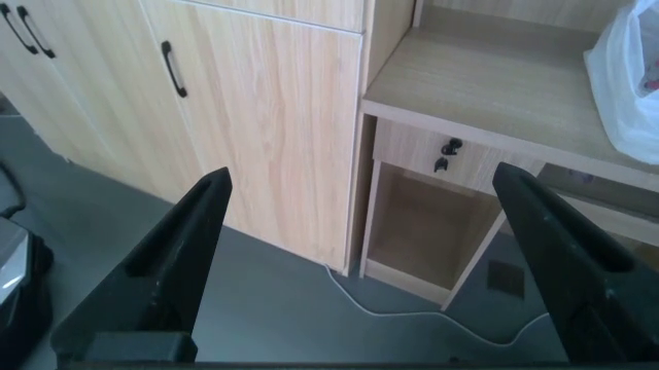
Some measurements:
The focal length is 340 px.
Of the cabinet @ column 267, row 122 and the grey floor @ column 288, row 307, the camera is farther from the grey floor.
